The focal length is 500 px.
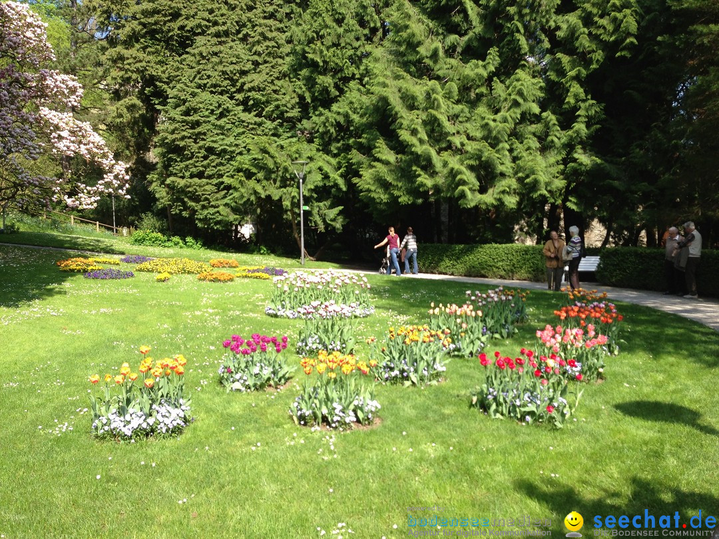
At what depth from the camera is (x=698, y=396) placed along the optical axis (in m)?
5.89

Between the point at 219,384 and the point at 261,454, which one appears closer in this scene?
the point at 261,454

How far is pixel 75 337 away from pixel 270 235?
70.4 feet

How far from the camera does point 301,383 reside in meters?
6.38

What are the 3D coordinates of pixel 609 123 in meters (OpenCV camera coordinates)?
(9.76, -5.71, 19.58)

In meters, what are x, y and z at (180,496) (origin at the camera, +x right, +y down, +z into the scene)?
(-1.37, 1.75, 3.85)

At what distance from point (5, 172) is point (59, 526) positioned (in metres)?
17.9

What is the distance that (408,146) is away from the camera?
64.1 ft

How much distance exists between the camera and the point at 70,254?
19047 mm

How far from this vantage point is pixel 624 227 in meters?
19.3

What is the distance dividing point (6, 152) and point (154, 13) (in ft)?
67.2

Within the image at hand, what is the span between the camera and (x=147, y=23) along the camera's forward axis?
2945cm

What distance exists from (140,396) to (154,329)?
4.68 meters

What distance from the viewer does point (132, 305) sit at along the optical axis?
36.4ft

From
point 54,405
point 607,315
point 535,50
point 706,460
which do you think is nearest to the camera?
point 706,460

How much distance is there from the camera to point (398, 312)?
1074cm

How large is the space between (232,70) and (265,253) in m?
10.3

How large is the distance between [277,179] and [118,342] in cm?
1767

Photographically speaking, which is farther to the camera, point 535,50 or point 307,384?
point 535,50

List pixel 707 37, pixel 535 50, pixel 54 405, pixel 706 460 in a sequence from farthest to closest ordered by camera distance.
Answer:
pixel 535 50 > pixel 707 37 > pixel 54 405 > pixel 706 460

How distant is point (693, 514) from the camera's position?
11.8ft

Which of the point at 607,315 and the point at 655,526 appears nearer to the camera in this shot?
the point at 655,526

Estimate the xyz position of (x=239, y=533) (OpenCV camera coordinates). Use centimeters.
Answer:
(-82, 181, 344)
